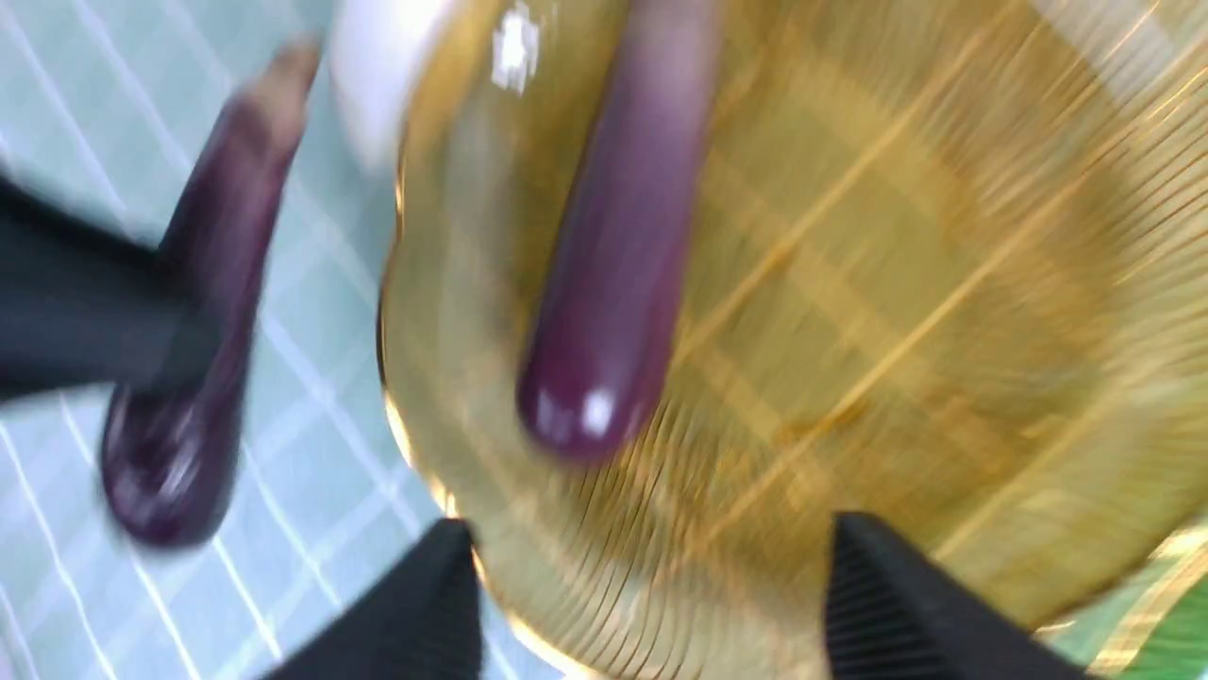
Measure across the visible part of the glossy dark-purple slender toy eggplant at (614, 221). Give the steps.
Physical span ≈ 3.7 cm
Edge pixels: (566, 208), (687, 242)
Span in pixels = √((687 - 566)² + (242 - 208)²) = 126 px
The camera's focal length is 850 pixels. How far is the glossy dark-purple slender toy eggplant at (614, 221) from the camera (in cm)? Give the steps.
Distance from the camera = focal length × physical span / span in pixels = 850 × 3.7 / 126 = 25.0 cm
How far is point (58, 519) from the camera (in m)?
0.384
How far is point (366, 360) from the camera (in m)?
0.323
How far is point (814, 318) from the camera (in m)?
0.256
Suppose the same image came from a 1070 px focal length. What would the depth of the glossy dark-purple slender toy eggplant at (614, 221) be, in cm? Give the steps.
Distance from the camera = focal length × physical span / span in pixels = 1070 × 3.7 / 126 = 31.4 cm
